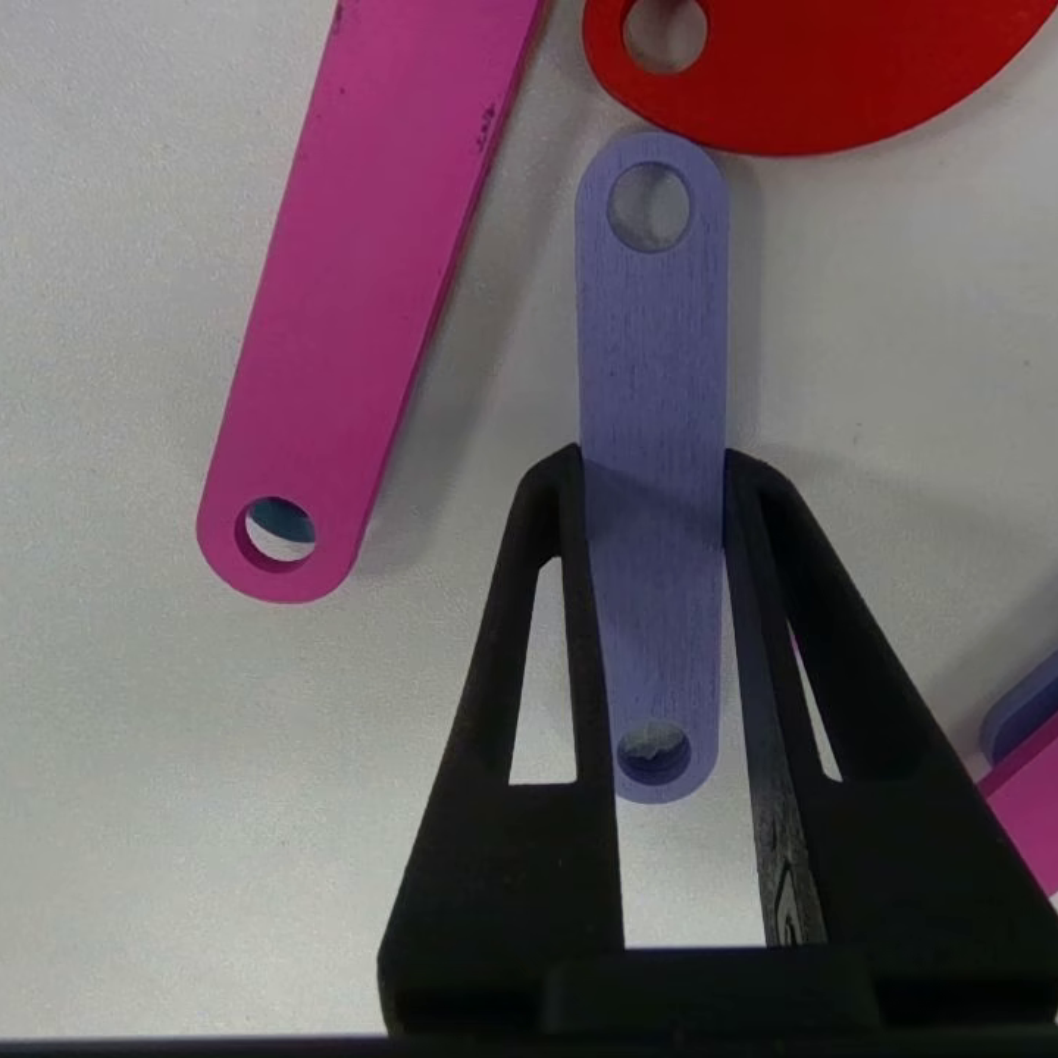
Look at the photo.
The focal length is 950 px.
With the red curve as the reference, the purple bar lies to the left in the picture.
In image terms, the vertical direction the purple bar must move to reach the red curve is up.
